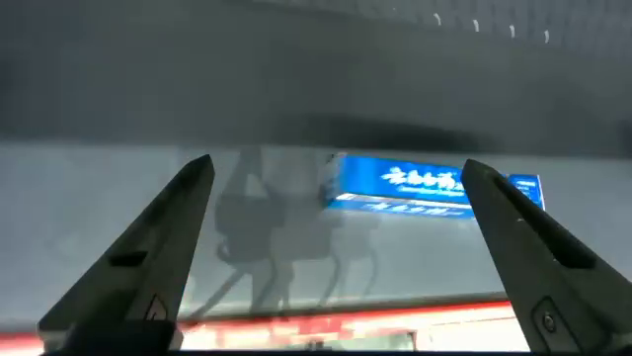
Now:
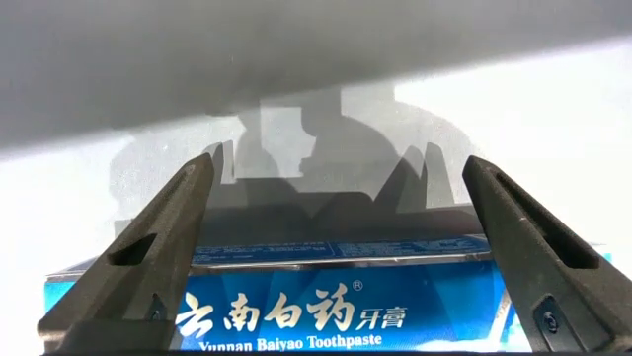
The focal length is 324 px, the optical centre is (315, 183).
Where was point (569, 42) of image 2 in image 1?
[504, 161]
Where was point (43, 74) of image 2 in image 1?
[280, 129]
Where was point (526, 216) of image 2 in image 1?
on the gripper
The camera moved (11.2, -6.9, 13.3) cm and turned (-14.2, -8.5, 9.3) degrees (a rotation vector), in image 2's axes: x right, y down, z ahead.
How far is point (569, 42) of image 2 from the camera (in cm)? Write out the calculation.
Match in image 1: (504, 161)
Lens distortion: small
With the camera's turn undone = (504, 161) rotated by (14.2, 8.5, -9.3) degrees = (576, 29)
Disparity in y = 29 − 42 = -13 px
Pixels from centre = 29 − 183 = -154 px
Depth = (focal length × move down − pixels from centre × move ahead) / disparity = (324 × (-6.9) − (-154) × 13.3) / (-13) = (-2235.6 − (-2048.2)) / (-13) = -187.4 / (-13) = 14.4 cm
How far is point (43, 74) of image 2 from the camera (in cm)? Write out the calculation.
Match in image 1: (280, 129)
Lens distortion: small
With the camera's turn undone = (280, 129) rotated by (14.2, 8.5, -9.3) degrees = (312, 45)
Disparity in x = 312 − 43 = 269 px
Pixels from centre = 312 − 315 = -3 px
Depth = (focal length × move right − pixels from centre × move ahead) / disparity = (324 × 11.2 − (-3) × 13.3) / 269 = (3628.8 − (-39.9)) / 269 = 3668.7 / 269 = 13.6 cm
